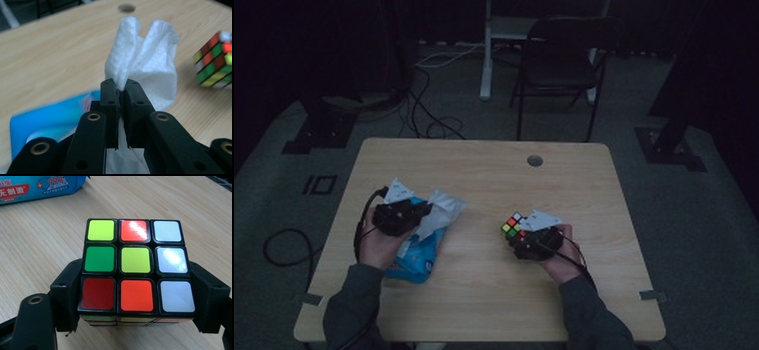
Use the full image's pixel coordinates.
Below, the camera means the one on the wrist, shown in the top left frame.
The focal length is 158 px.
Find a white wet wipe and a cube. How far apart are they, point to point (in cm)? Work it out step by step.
White wet wipe: pixel (143, 59), depth ≈ 12.4 cm
Cube: pixel (228, 59), depth ≈ 19.5 cm
Gap across the image ≈ 12.6 cm
Depth gap = 19.5 − 12.4 = 7.1 cm
Distance = √(gap across the image² + depth gap²) = √(12.6² + 7.1²) = 14.5 cm
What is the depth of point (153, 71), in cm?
12.6
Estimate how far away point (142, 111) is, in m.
0.08
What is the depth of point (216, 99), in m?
0.27
